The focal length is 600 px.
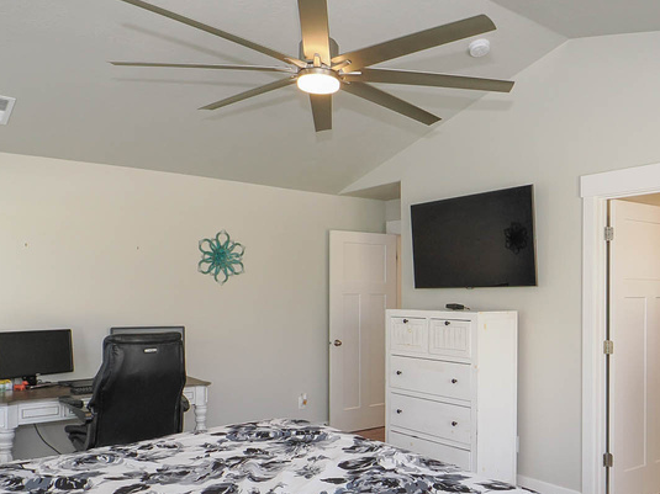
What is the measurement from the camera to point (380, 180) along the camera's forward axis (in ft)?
17.7

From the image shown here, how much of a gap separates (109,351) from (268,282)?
214 centimetres

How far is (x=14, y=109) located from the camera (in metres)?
4.04

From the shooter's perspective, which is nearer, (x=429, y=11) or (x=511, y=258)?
(x=429, y=11)

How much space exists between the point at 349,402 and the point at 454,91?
311 cm

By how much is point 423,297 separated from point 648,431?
1.98 m

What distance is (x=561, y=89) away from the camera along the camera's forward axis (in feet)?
12.5

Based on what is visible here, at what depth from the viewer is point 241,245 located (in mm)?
5422

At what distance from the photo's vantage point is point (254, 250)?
5.49m

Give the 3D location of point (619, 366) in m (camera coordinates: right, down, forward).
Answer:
(1.85, 0.76, 3.55)

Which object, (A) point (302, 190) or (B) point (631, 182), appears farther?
(A) point (302, 190)

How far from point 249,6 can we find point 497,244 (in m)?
2.18

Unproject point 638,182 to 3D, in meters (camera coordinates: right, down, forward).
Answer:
(1.82, -0.38, 3.34)

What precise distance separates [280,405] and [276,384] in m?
0.20

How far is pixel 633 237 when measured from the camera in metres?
3.67

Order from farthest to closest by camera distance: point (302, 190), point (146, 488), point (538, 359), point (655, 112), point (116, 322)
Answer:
point (302, 190) > point (116, 322) > point (538, 359) > point (655, 112) > point (146, 488)

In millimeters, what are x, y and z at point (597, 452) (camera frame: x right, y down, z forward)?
(1677, 1290, 3467)

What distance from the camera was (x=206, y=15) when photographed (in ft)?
10.7

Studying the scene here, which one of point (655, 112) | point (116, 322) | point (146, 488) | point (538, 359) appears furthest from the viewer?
point (116, 322)

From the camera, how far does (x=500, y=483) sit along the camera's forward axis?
6.27 feet

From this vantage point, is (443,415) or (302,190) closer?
(443,415)

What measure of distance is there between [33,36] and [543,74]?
116 inches

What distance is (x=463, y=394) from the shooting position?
3.81 m
